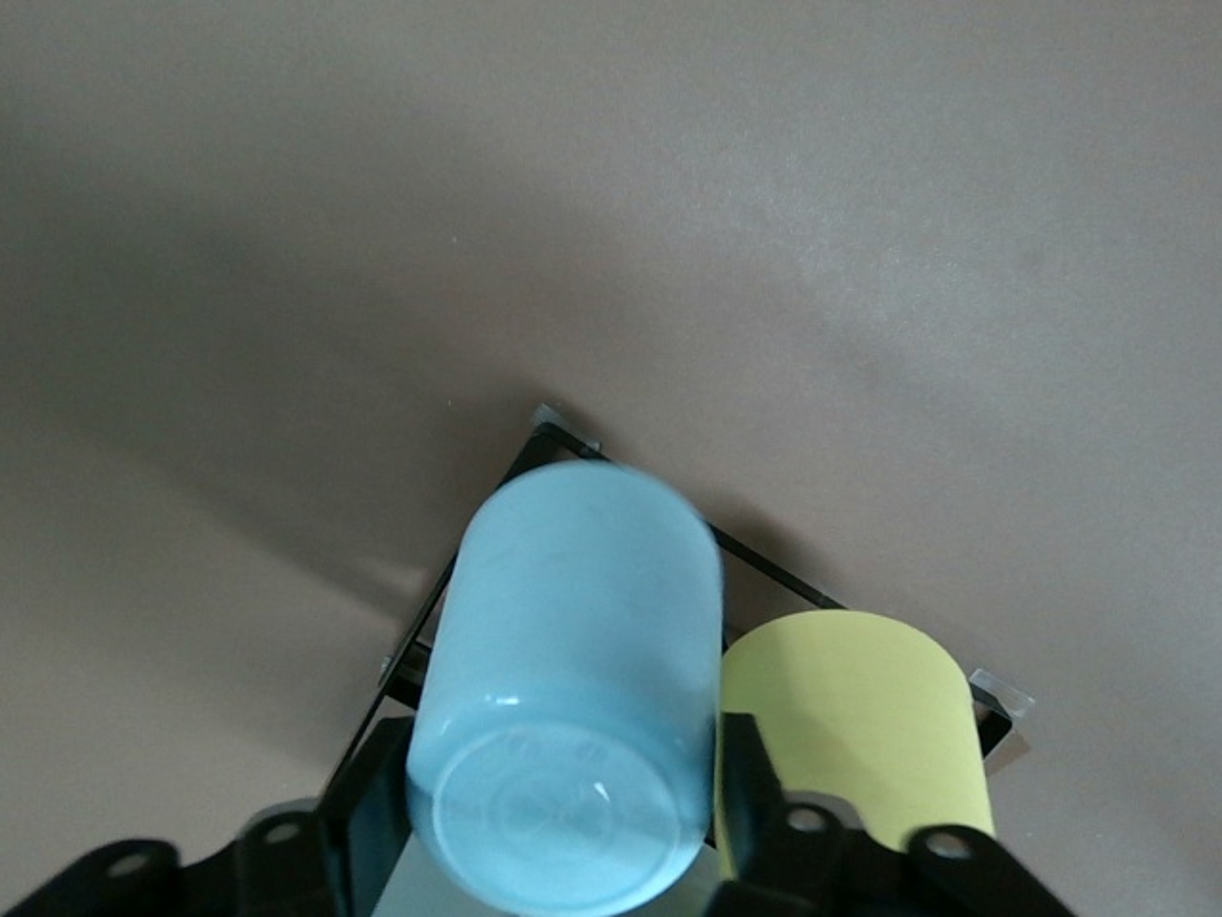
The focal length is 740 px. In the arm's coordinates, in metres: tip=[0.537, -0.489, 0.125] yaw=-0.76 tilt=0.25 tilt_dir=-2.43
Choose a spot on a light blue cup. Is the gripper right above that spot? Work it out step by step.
Light blue cup: pixel (571, 648)
Where the gripper would land: (570, 746)
Error right in the picture ~ 0.003 m
Error up in the picture ~ 0.036 m
Picture right, in the arm's axes = (cos(yaw), sin(yaw)) = (cos(-0.76), sin(-0.76)) = (0.725, -0.689)
Picture up, in the arm's axes = (-sin(yaw), cos(yaw)) = (0.689, 0.725)
Move = error right * picture right + error up * picture up = 0.003 * (0.725, -0.689) + 0.036 * (0.689, 0.725) = (0.027, 0.024) m
Target = tip + move = (0.537, -0.489) + (0.027, 0.024) = (0.564, -0.465) m
Length of the move = sqrt(0.027**2 + 0.024**2) = 0.036 m
Lined up (within 0.02 m)? 0.036 >= 0.02, so no
